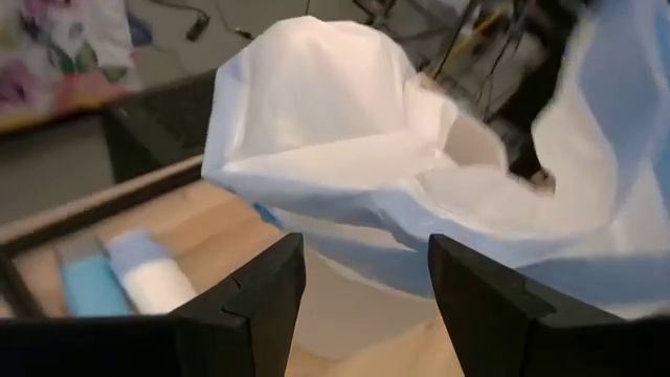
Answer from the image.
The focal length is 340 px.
[request] Give me the depth of the spot at column 532, row 358.
[reply] Estimated at 5.9cm.
[request] Could you check which is nearer to the camera, the spot at column 67, row 176 or the blue-and-white roll at column 155, row 274?
[reply] The blue-and-white roll at column 155, row 274 is in front.
[request] What's the depth of the spot at column 50, row 182 in this frame?
[reply] 112.9cm.
